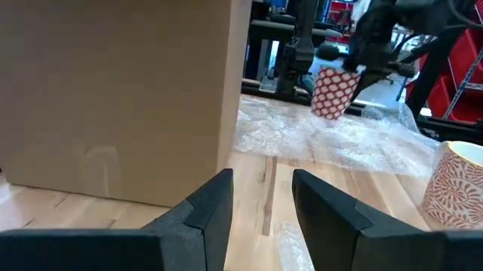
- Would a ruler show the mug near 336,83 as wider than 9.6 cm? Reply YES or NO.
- NO
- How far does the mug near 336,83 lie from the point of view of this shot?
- 49.1 cm
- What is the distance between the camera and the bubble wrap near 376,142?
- 57.5 cm
